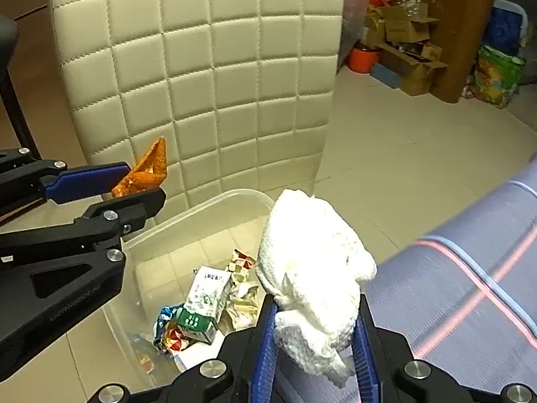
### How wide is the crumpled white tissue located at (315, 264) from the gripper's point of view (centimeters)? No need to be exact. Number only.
4

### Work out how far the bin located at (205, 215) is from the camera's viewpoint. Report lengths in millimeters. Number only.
447

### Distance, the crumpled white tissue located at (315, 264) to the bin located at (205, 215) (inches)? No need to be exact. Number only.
14

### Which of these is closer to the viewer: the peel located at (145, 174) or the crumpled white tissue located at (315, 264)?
crumpled white tissue

